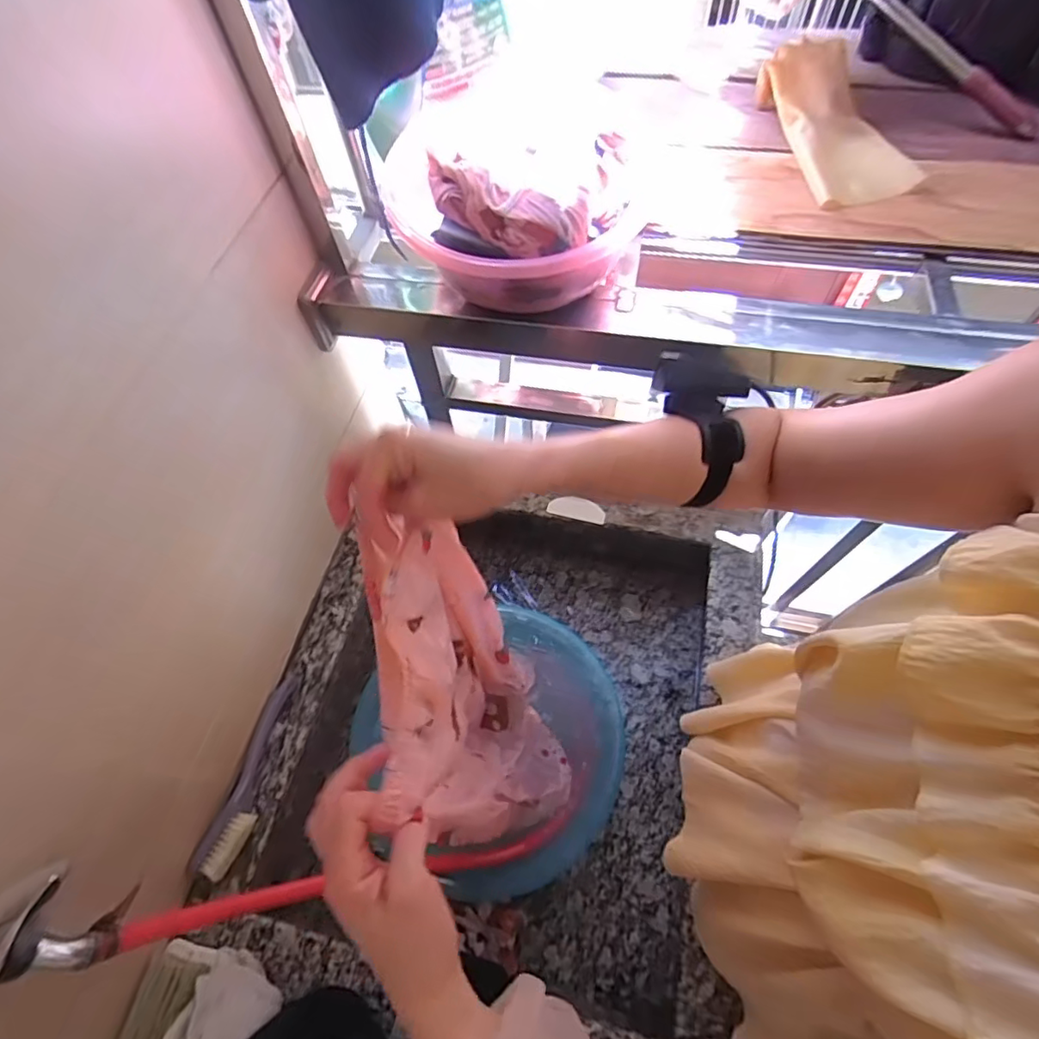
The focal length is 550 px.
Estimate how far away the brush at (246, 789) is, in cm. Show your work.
Edges: (299, 674), (200, 876)
Actual span across the view ≈ 26.6 cm
Span in the image = √((299 − 200)² + (876 − 674)²) = 225 px
Depth = focal length × actual span ÷ span in the image = 550 × 26.6 ÷ 225 = 65.0 cm
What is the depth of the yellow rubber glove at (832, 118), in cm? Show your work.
Edges: (787, 41), (881, 201)
Actual span across the view ≈ 23.3 cm
Span in the image = √((881 − 787)² + (201 − 41)²) = 186 px
Depth = focal length × actual span ÷ span in the image = 550 × 23.3 ÷ 186 = 68.9 cm
